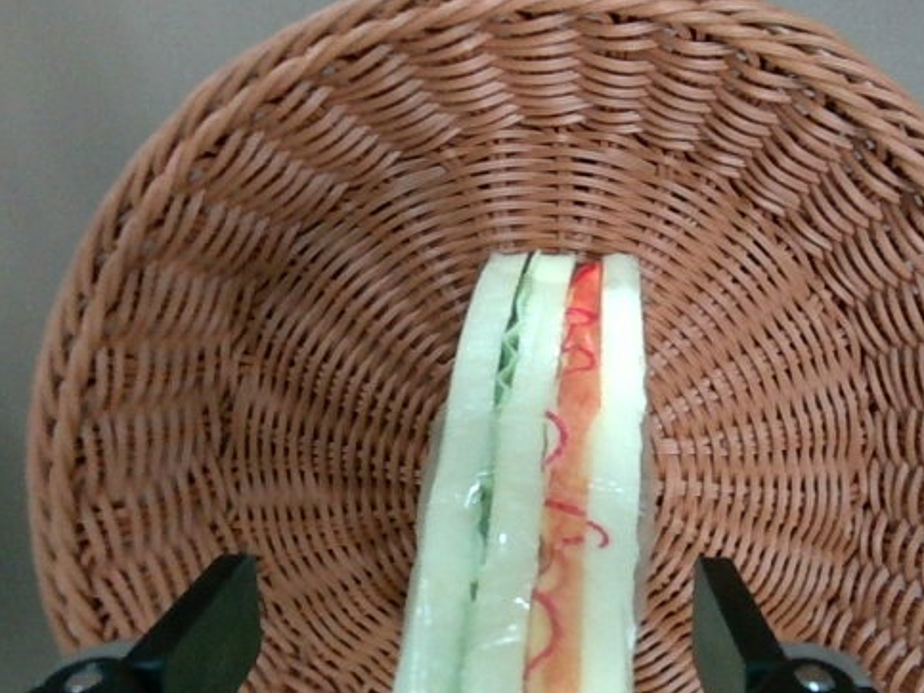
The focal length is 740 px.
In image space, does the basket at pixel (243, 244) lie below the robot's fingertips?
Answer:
No.
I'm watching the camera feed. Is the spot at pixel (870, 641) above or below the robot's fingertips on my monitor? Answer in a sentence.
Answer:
The spot at pixel (870, 641) appears below the robot's fingertips in the image.
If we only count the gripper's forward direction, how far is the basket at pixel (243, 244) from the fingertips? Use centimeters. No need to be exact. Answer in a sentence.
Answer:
Moving straight along its axis, the tool tip reaches the level of the basket at pixel (243, 244) after 8 centimeters.
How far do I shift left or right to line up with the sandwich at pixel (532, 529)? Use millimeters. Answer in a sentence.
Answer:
Lining my fingers up with the sandwich at pixel (532, 529) takes a sideways move of 11 millimeters right.
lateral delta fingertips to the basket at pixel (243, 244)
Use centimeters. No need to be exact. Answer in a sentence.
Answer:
The side-to-side move that centers the gripper on the basket at pixel (243, 244) is 8 centimeters left.
